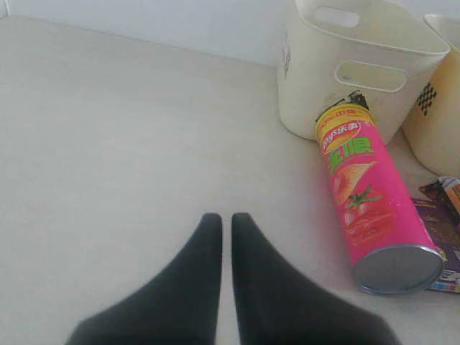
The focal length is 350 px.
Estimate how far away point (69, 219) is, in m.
0.315
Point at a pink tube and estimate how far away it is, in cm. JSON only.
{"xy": [366, 195], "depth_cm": 30.5}
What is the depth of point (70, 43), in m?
0.595
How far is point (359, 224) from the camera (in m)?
0.292
